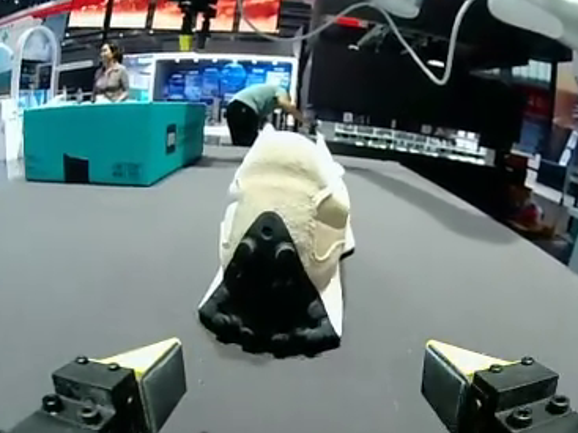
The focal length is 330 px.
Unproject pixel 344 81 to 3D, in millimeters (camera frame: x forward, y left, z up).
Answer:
(2493, -423, 1088)

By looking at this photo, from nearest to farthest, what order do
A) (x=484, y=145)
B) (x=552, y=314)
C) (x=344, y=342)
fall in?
(x=344, y=342)
(x=552, y=314)
(x=484, y=145)

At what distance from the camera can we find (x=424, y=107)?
2585 millimetres

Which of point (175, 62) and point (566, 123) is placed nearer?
point (566, 123)

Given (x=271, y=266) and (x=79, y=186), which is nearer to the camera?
(x=271, y=266)

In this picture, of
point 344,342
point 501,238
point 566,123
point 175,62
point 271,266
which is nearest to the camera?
point 271,266

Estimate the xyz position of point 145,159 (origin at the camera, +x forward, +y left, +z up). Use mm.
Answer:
(508, 236, 93)

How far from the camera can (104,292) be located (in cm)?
22.4

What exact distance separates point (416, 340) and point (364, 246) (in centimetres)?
16.4

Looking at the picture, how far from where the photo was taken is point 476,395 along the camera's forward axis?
67mm

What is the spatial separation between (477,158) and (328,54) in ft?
5.369

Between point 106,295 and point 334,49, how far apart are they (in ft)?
8.644

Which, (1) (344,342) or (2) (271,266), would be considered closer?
(2) (271,266)

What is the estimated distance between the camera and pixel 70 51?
4.241 m

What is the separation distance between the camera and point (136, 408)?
2.65 inches

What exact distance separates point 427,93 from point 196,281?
9.294 ft

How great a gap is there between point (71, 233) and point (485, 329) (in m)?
0.412

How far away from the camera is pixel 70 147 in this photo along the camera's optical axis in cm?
49.4

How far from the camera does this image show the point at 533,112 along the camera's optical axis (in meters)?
3.142

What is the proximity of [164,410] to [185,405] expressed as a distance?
0.064 metres

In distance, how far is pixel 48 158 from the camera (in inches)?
19.61

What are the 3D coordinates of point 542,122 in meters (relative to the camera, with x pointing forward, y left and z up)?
(3.191, -3.157, 1.243)

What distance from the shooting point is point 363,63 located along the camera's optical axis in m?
2.458
